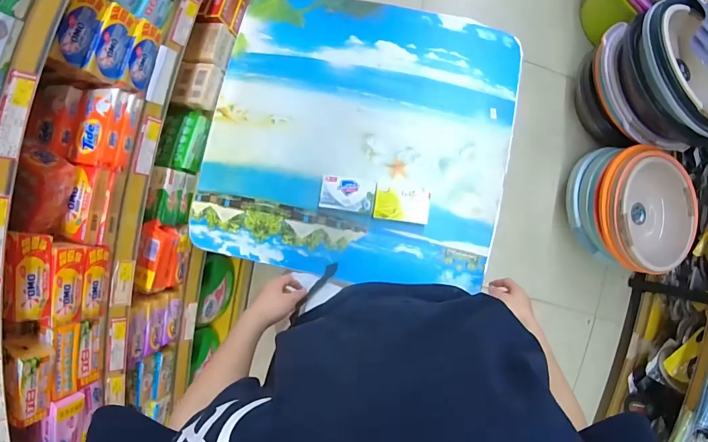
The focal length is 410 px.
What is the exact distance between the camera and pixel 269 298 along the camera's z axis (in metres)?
0.539

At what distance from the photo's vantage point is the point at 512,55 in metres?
0.775

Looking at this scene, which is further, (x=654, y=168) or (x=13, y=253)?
(x=654, y=168)

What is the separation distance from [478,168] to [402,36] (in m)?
0.313

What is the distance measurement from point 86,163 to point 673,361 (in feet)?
4.628

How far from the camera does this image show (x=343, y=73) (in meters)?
0.796

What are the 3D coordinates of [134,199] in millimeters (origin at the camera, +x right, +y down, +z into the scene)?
(-342, -47, 587)

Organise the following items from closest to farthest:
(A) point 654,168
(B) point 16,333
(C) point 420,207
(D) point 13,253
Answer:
(D) point 13,253 < (B) point 16,333 < (C) point 420,207 < (A) point 654,168

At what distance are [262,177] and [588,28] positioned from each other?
1.235m

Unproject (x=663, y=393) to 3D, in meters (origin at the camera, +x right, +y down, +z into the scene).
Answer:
(0.972, 0.466, 0.921)

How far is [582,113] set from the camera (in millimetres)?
1149

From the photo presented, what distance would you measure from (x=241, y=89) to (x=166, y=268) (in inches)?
15.61

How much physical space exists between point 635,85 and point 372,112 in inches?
27.10

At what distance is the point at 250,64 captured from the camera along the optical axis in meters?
0.812

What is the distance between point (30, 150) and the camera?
433mm

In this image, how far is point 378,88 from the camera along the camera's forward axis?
78.9 cm

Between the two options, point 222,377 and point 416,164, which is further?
point 416,164

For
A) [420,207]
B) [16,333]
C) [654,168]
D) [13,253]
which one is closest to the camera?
[13,253]

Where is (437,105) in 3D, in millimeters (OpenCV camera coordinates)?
(163, -231, 779)

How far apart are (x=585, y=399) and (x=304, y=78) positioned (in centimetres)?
132.0

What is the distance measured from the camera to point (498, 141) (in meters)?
0.771

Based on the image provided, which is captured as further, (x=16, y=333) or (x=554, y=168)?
(x=554, y=168)

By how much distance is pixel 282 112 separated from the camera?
80.3cm
